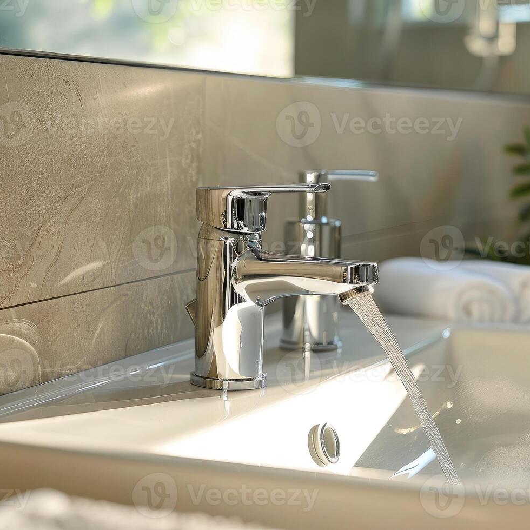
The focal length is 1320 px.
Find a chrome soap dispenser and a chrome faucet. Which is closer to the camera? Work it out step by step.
Chrome soap dispenser: pixel (316, 243), depth ≈ 121.4 cm
Chrome faucet: pixel (251, 283), depth ≈ 104.6 cm
Depths: 104.6 < 121.4
Answer: chrome faucet
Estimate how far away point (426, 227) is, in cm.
173.7
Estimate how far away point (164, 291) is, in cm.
117.8
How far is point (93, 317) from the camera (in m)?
1.092
